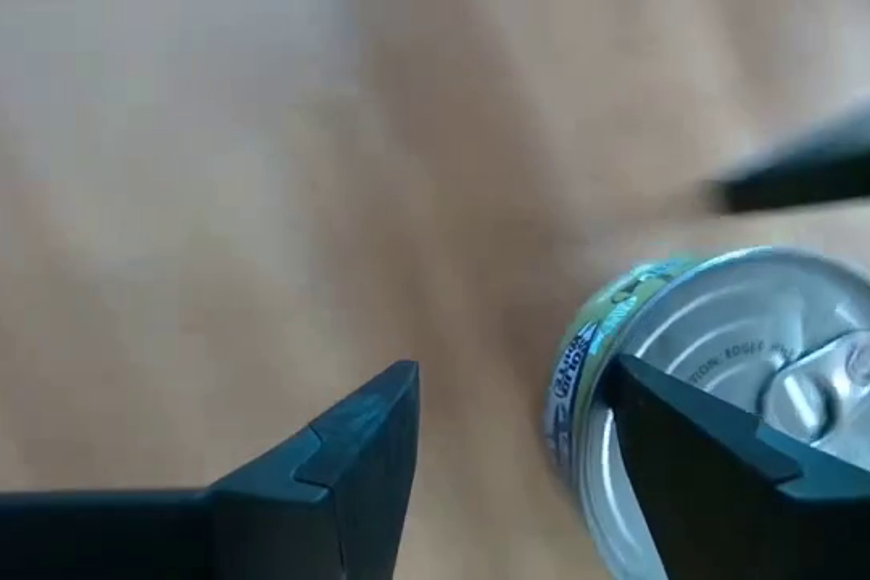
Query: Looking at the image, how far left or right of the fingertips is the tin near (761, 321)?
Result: 52 mm right
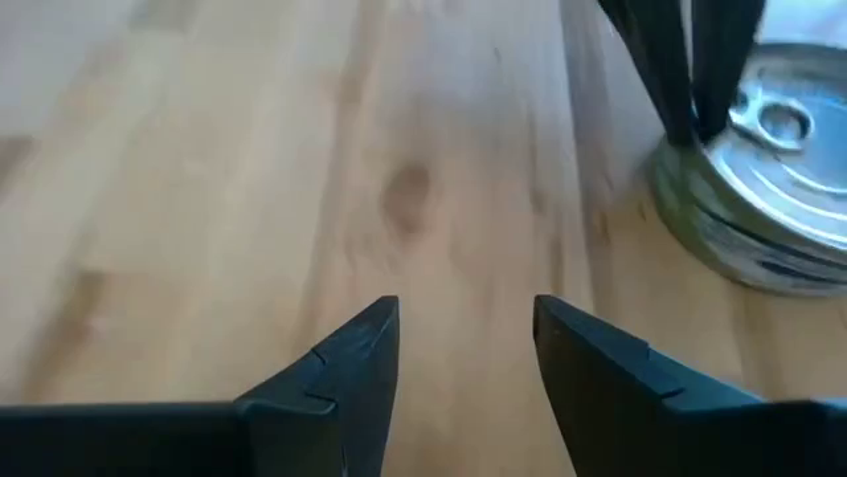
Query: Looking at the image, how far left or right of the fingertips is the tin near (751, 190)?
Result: 81 mm right
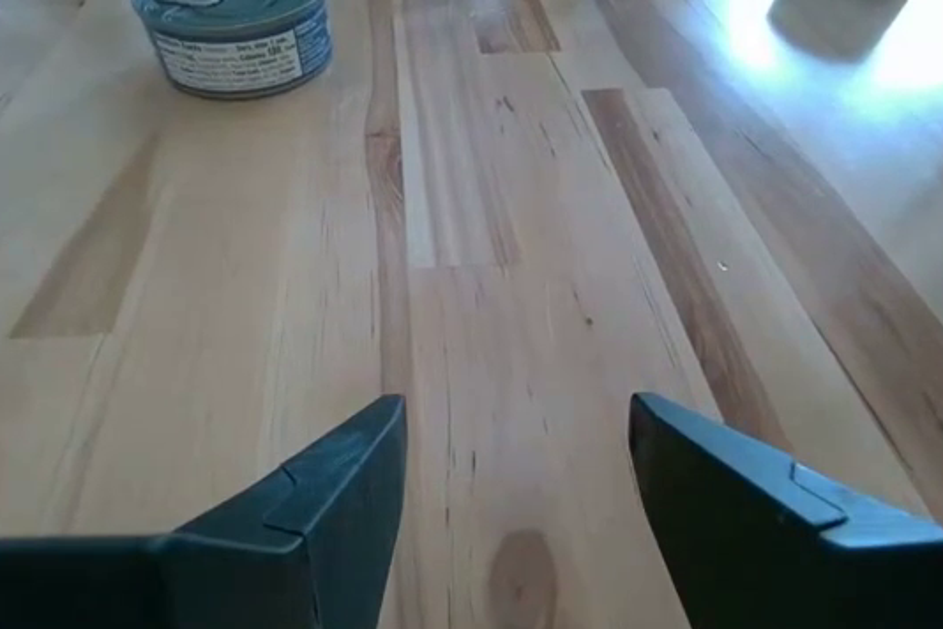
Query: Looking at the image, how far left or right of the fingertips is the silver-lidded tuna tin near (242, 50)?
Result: 112 mm left
